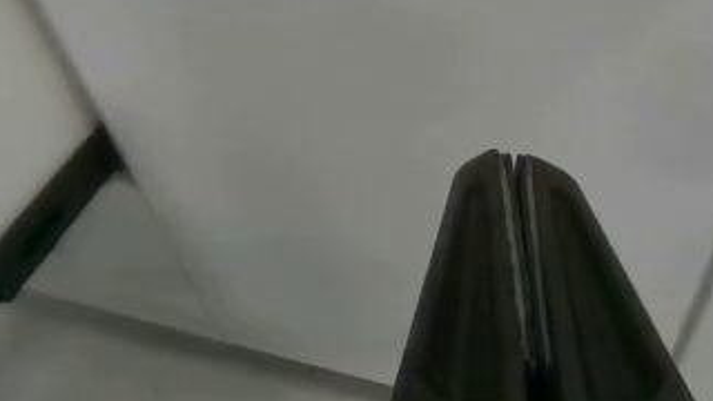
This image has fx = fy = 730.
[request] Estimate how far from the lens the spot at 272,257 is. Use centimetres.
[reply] 56.0
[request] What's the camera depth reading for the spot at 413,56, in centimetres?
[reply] 35.6
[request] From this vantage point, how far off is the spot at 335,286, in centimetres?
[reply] 56.1
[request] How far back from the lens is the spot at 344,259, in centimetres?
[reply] 52.5
